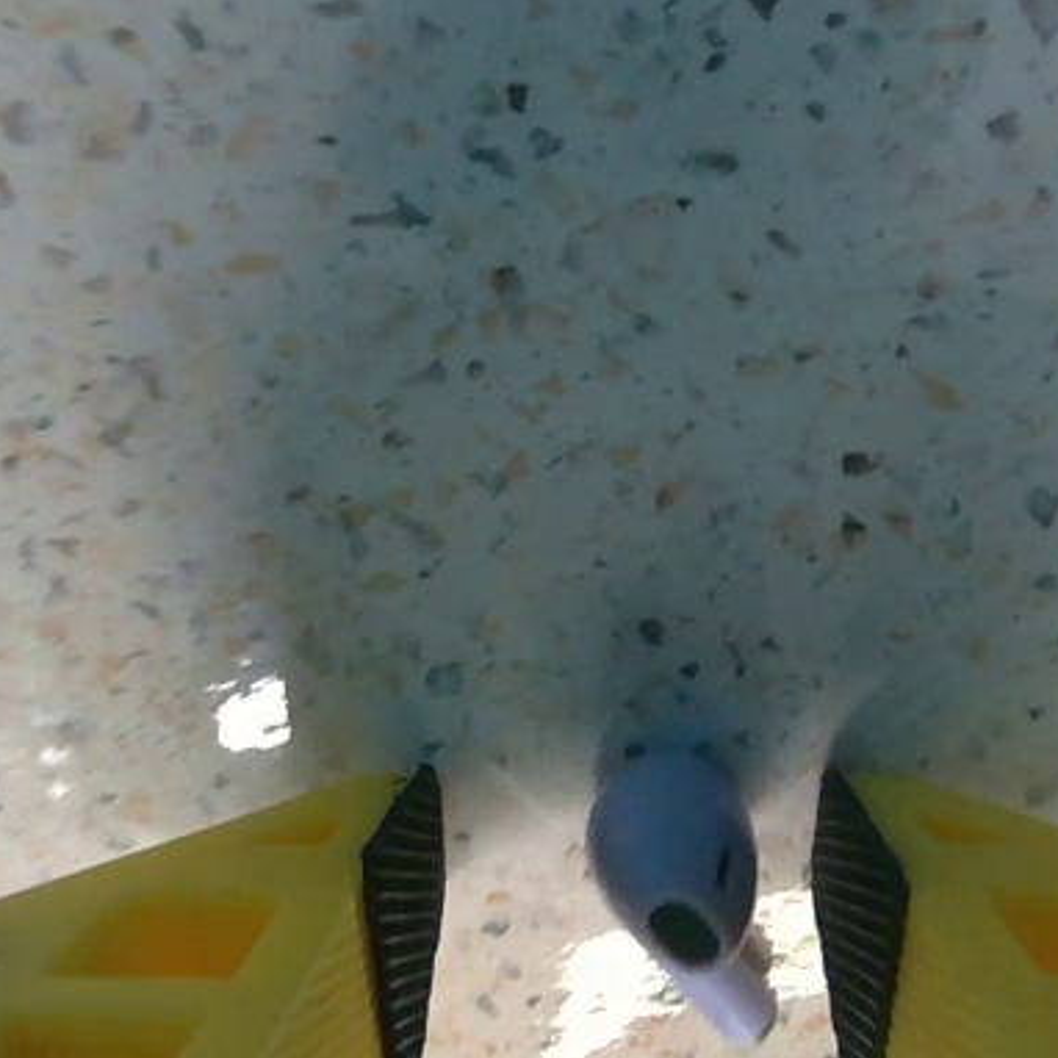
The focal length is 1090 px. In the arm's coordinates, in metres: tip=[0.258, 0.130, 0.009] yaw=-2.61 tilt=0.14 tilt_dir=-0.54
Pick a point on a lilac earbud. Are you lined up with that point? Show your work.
Lilac earbud: at (671, 846)
Where the gripper would land: (626, 829)
Gap right in the image ~ 0.004 m
Gap up in the image ~ 0.005 m
Image right, in the arm's axes = (cos(yaw), sin(yaw)) = (cos(-2.61), sin(-2.61)) = (-0.862, -0.507)
Image up, in the arm's axes = (-sin(yaw), cos(yaw)) = (0.507, -0.862)
Move = gap right * image right + gap up * image up = 0.004 * (-0.862, -0.507) + 0.005 * (0.507, -0.862) = (-0.001, -0.006) m
Goal = tip + move = (0.258, 0.130) + (-0.001, -0.006) = (0.257, 0.124) m
Distance to move = sqrt((-0.001)**2 + (-0.006)**2) = 0.006 m
Lined up (within 0.02 m)? 0.006 < 0.02, so yes
